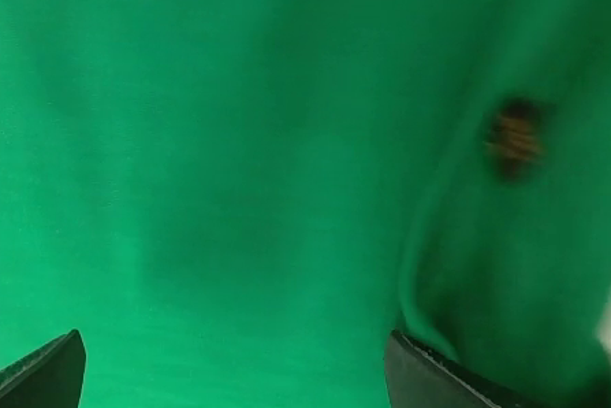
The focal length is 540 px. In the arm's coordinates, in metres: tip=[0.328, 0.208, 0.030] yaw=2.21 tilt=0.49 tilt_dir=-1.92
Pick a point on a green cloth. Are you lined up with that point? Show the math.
Green cloth: at (204, 156)
Where the gripper would land: (250, 315)
Offset right in the picture ~ -0.012 m
Offset up in the picture ~ 0.049 m
Picture right, in the arm's axes = (cos(yaw), sin(yaw)) = (cos(2.21), sin(2.21)) = (-0.597, 0.803)
Picture up, in the arm's axes = (-sin(yaw), cos(yaw)) = (-0.803, -0.597)
Move = offset right * picture right + offset up * picture up = -0.012 * (-0.597, 0.803) + 0.049 * (-0.803, -0.597) = (-0.032, -0.039) m
New position = tip + move = (0.328, 0.208) + (-0.032, -0.039) = (0.296, 0.169) m
Length of the move = sqrt((-0.032)**2 + (-0.039)**2) = 0.050 m
Lined up (within 0.02 m)? 0.050 >= 0.02, so no
